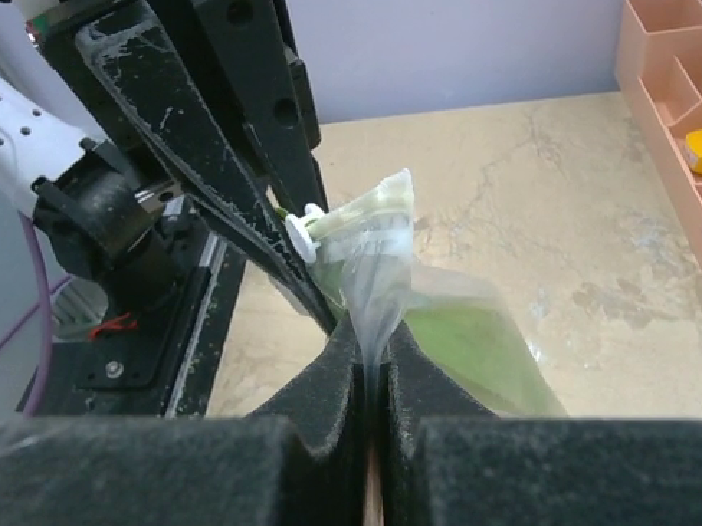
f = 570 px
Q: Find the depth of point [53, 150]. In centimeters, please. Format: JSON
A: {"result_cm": 40.9}
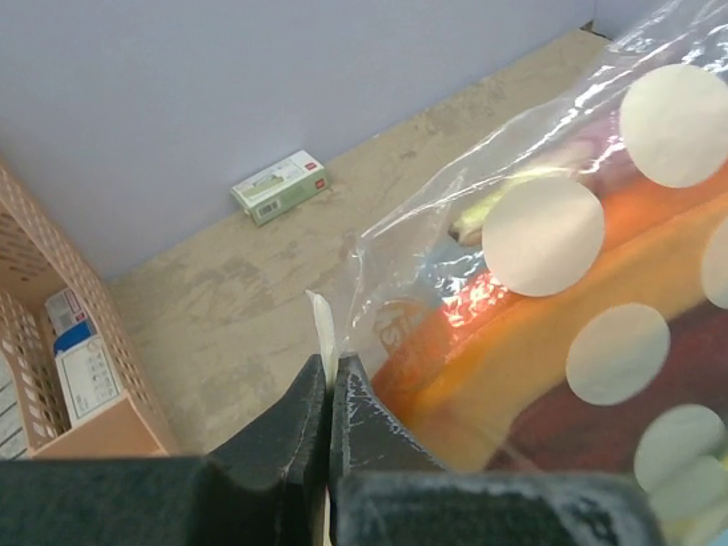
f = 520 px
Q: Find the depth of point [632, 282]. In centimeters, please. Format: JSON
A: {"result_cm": 13.0}
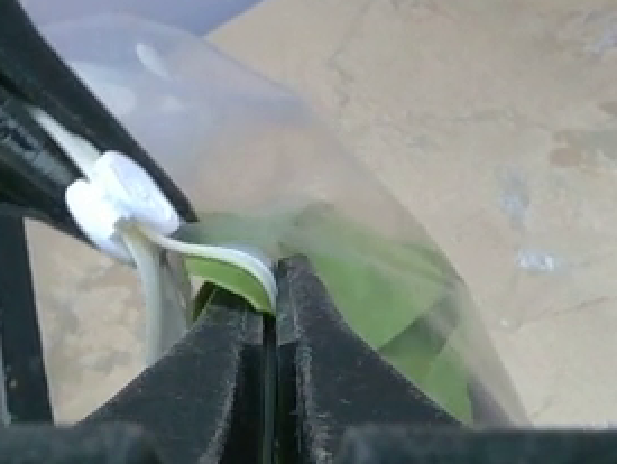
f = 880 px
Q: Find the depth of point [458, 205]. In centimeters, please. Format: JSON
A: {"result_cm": 44.1}
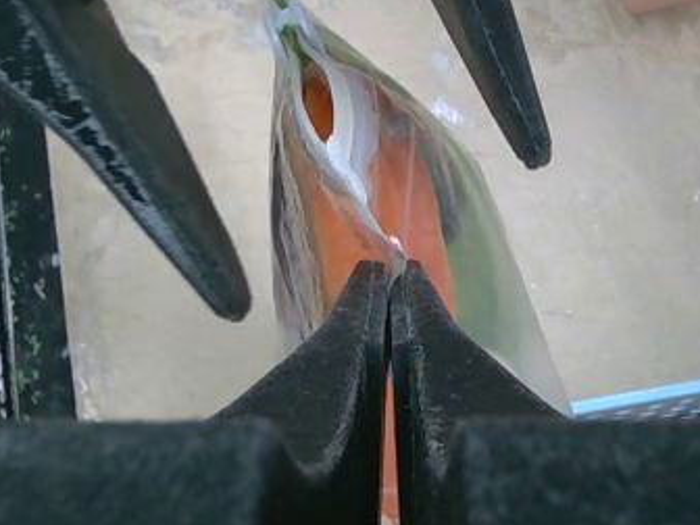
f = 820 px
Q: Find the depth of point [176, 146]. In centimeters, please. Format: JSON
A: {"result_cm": 14.9}
